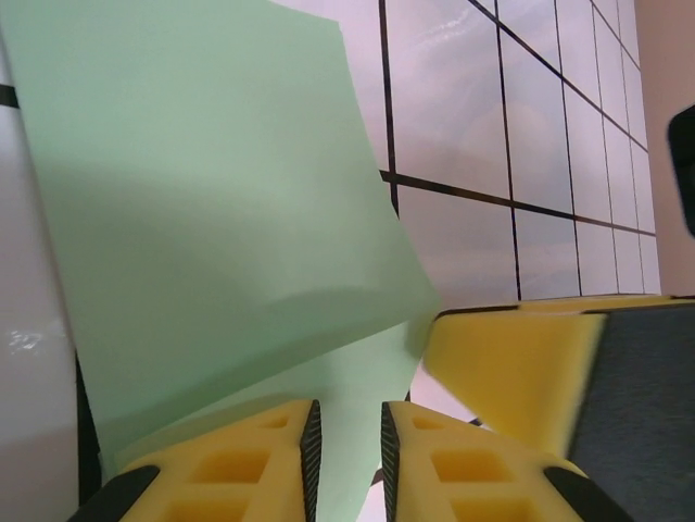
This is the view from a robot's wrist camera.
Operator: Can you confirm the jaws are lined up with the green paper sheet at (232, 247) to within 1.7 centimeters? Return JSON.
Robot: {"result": false}
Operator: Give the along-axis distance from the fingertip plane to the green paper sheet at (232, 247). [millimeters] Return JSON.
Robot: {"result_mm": 30}
